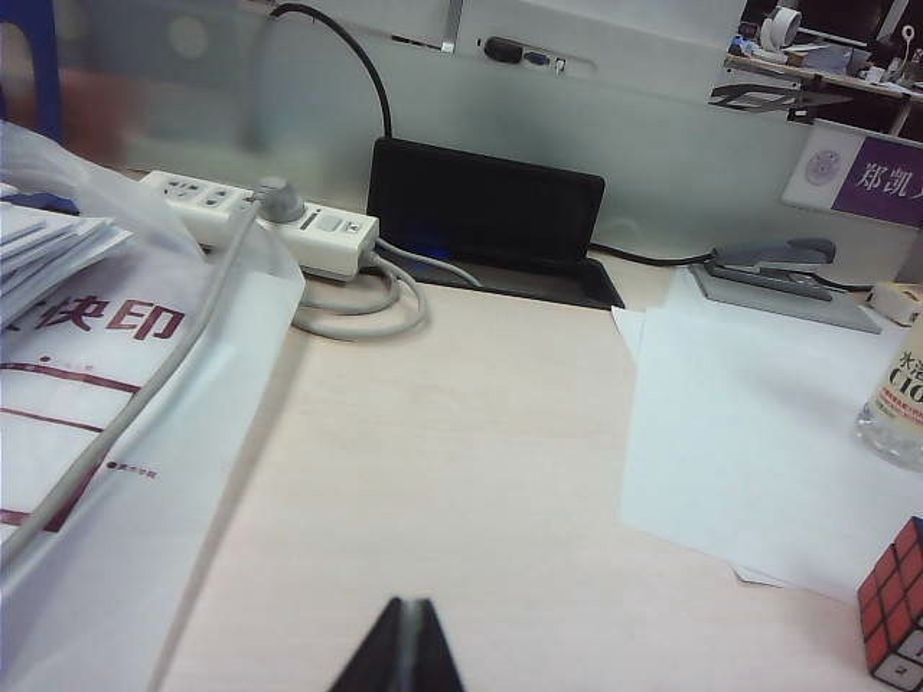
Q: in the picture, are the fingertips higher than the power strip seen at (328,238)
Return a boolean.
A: false
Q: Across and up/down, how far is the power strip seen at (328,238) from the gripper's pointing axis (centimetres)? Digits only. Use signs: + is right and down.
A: (-10.8, 9.2)
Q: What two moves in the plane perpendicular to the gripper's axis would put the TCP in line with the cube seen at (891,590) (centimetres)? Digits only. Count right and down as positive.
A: (21.0, 17.8)
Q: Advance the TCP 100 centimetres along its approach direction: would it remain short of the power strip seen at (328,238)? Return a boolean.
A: false
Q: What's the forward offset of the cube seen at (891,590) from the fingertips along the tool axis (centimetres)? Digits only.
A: 15.9
